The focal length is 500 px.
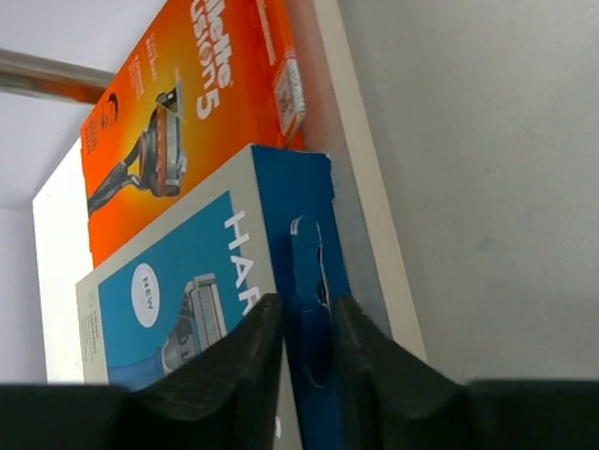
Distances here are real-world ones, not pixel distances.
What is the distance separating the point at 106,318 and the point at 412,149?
6.78 inches

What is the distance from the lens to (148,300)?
218 mm

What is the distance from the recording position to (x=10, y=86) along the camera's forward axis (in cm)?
28.2

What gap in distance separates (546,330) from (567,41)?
107 mm

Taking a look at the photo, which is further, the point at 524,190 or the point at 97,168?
the point at 97,168

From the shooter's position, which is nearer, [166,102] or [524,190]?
[524,190]

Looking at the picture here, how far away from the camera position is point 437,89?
0.735 ft

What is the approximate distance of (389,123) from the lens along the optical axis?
0.802 feet

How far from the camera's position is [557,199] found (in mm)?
183

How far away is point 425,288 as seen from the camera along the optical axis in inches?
8.93

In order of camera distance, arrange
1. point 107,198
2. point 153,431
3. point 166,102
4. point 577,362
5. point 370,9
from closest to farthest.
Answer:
point 153,431 < point 577,362 < point 166,102 < point 370,9 < point 107,198

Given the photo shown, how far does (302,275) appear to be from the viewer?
0.513ft

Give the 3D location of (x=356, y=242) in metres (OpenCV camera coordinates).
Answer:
(0.019, 0.006, 0.172)

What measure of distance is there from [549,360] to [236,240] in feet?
0.407

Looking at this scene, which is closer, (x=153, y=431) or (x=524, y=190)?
(x=153, y=431)

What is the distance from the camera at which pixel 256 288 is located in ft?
0.521

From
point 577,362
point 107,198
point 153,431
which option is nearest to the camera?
point 153,431

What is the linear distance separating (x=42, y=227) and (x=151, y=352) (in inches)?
22.99

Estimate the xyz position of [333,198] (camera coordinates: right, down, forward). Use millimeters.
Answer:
(12, -9, 179)

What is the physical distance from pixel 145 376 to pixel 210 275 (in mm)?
73

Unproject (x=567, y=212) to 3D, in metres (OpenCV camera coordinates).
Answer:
(0.098, -0.005, 0.180)

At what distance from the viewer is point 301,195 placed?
0.555 feet

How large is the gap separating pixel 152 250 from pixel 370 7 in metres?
0.162
